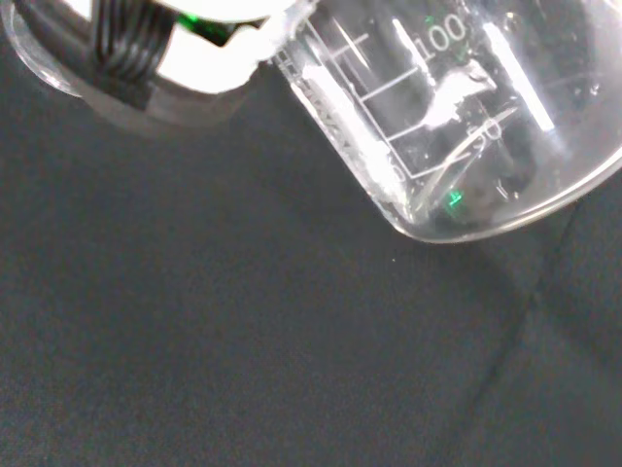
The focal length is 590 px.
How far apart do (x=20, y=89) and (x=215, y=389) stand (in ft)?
0.445

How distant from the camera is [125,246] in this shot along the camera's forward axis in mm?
231

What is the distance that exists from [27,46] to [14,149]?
0.039 m

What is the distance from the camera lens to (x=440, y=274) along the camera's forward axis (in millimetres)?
298

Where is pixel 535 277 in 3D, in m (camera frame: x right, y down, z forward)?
(0.121, 0.024, 0.326)

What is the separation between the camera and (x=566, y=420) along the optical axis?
0.324 metres

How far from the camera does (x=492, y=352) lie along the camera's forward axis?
307 millimetres

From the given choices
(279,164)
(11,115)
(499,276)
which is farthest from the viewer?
(499,276)

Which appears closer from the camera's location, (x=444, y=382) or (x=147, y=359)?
(x=147, y=359)

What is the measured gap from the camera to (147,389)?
228 mm

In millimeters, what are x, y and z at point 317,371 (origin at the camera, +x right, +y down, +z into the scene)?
(2, 60, 261)

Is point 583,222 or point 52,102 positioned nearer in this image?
point 52,102

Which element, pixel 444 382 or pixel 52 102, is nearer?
pixel 52 102

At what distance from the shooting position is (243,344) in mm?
247

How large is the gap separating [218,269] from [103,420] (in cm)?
7.1

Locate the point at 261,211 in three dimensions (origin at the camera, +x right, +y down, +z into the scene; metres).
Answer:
(-0.023, -0.010, 0.258)

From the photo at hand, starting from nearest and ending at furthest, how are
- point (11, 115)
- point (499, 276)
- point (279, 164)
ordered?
1. point (11, 115)
2. point (279, 164)
3. point (499, 276)

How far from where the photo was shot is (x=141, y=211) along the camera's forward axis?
23.5 centimetres

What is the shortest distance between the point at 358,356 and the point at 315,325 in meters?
0.026

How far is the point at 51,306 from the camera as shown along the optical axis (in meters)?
0.217

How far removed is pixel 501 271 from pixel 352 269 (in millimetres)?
92

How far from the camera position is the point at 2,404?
206 millimetres

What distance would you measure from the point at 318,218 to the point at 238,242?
0.040 metres
